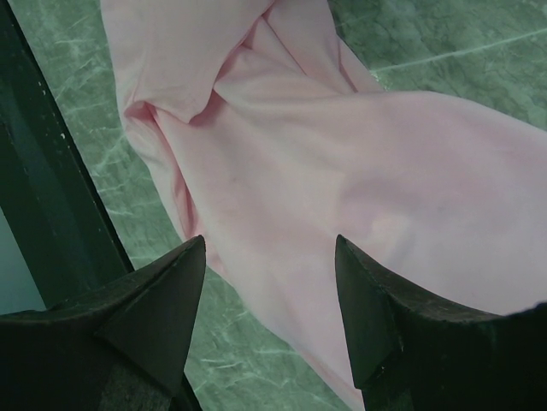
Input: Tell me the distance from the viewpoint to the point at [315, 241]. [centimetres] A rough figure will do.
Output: About 25 centimetres from the camera.
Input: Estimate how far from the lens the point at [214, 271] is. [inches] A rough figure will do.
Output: It's about 12 inches away.
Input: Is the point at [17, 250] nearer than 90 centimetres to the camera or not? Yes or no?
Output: Yes
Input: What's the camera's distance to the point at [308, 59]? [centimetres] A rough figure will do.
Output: Looks like 25 centimetres.
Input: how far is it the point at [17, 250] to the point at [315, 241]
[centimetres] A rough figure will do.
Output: I get 34 centimetres.
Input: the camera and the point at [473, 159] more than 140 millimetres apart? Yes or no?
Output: Yes
